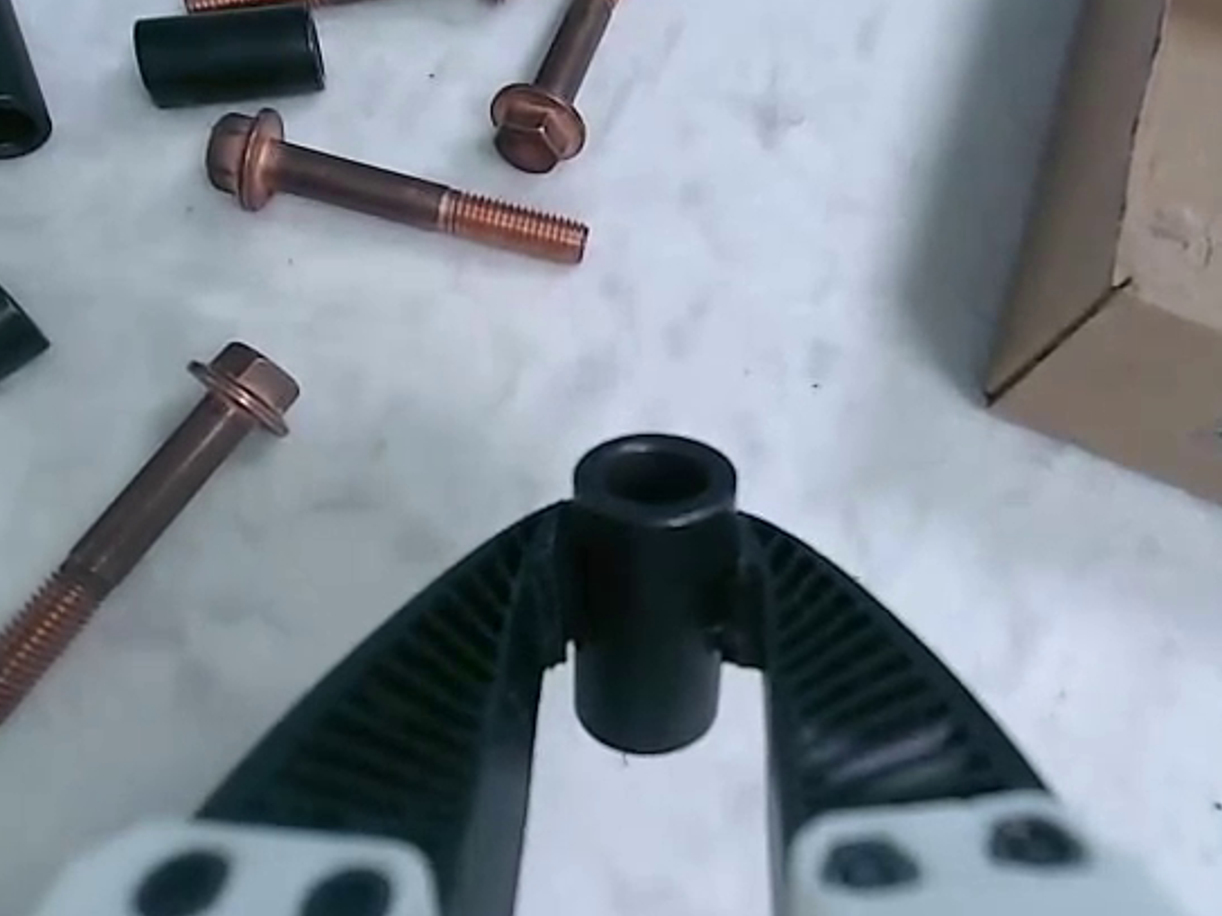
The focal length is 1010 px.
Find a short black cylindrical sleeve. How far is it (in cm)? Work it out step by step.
Pixel: (653, 620)
Edge pixels: (653, 436), (670, 753)
Span in pixels = sqrt((670 - 653)^2 + (753 - 436)^2) = 317 px
Physical span: about 4.2 cm
Distance from the camera = focal length * physical span / span in pixels = 1010 * 4.2 / 317 = 13.4 cm
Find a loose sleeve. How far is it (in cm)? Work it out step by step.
Pixel: (228, 57)
Edge pixels: (138, 65), (319, 47)
Span in pixels = sqrt((319 - 138)^2 + (65 - 47)^2) = 182 px
Physical span: about 3.4 cm
Distance from the camera = focal length * physical span / span in pixels = 1010 * 3.4 / 182 = 18.9 cm
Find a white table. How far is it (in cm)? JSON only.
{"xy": [809, 304], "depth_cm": 20.7}
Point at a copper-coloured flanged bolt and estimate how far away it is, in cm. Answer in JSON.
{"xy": [124, 543], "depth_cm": 16.6}
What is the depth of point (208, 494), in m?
0.18
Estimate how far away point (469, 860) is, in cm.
7.9
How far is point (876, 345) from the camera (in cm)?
20.5
